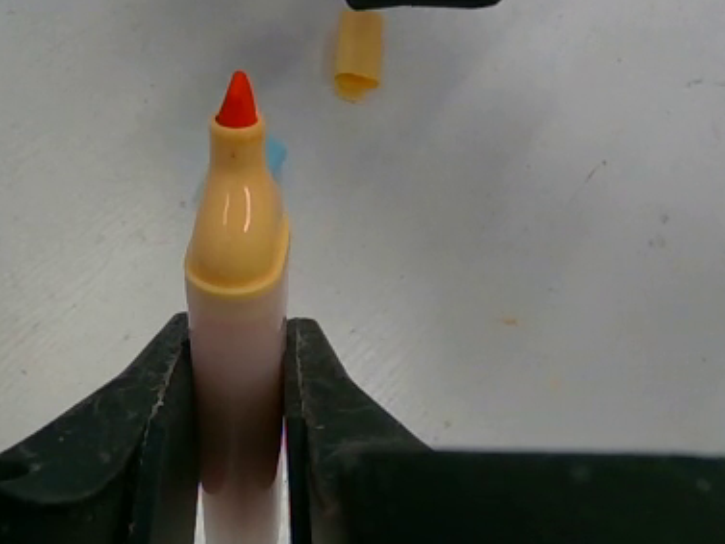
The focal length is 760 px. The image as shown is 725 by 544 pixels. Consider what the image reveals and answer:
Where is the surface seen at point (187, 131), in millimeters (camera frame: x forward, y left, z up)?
(341, 81, 65)

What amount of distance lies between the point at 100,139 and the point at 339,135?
4.59 inches

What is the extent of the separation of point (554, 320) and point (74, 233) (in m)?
0.242

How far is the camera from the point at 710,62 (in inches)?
19.84

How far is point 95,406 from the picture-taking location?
3.72 inches

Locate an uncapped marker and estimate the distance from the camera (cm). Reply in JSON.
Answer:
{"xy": [235, 262], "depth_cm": 10.1}

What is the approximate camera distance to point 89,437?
0.277 ft

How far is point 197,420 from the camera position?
12.5 cm

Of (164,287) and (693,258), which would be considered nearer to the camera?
(164,287)

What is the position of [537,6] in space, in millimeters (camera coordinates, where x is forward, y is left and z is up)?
(454, -102, 156)

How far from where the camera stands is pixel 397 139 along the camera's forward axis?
0.389 m

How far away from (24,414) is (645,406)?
0.307 meters

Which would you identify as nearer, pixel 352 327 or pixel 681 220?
pixel 352 327

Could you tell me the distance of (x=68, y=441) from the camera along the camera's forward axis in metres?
0.083

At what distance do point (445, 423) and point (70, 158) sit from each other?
209mm

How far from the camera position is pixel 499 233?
0.401 metres

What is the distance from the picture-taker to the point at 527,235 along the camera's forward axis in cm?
40.8

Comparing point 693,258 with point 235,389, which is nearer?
point 235,389
